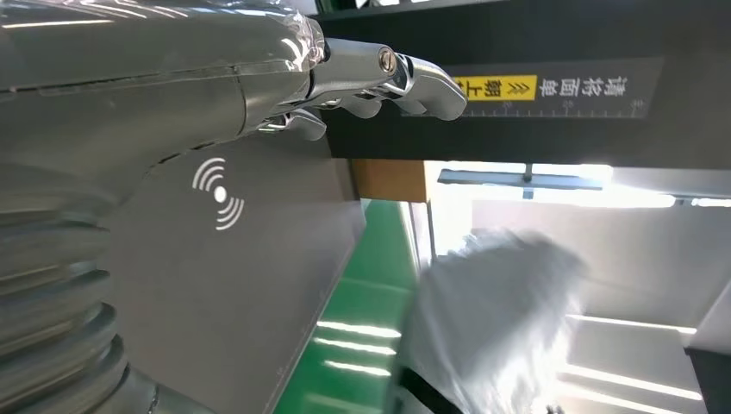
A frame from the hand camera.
The spot at <572, 126> sits 31.3 cm from the camera.
The z-distance from the camera to the spot at <662, 114> is 28.3 cm.
The distance between the lens and the spot at <656, 57> is 26.4 cm.
The range from the camera to the spot at <192, 329> is 25.0 cm.
From the lens, the spot at <228, 256> is about 28.1 cm away.
The spot at <510, 28> sits 28.7 cm from the camera.
The spot at <192, 329> and the spot at <510, 28> sit about 32.1 cm from each other.
